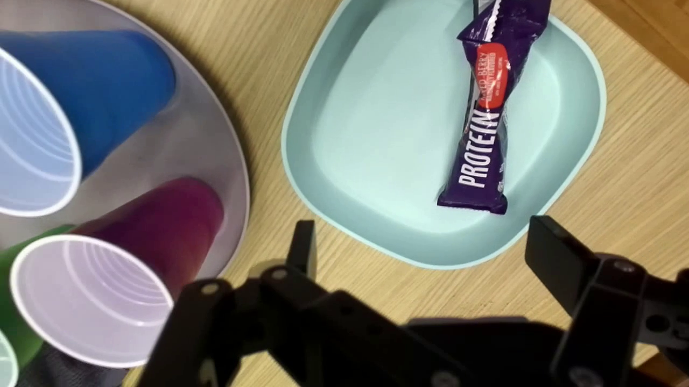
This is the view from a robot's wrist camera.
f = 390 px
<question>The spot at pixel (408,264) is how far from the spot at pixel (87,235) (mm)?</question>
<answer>227 millimeters</answer>
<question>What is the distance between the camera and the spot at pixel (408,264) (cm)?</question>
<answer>33.0 centimeters</answer>
